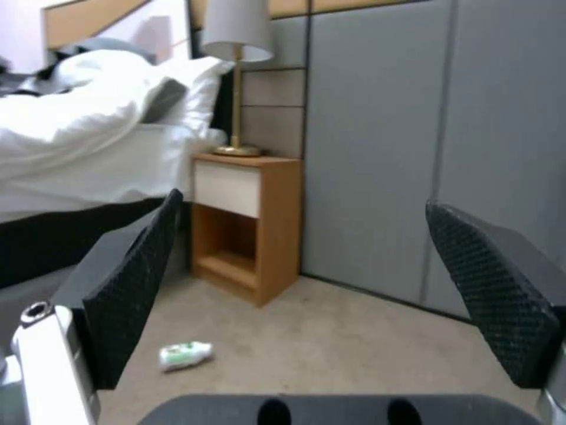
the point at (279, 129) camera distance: 135.5 cm
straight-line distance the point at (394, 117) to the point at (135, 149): 96.8 cm
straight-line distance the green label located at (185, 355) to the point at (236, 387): 16.0 cm
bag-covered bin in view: no
